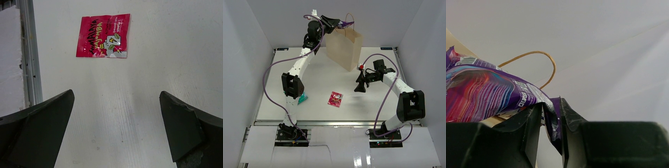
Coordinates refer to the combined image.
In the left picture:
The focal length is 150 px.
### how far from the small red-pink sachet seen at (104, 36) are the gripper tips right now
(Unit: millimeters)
Distance is 179 mm.

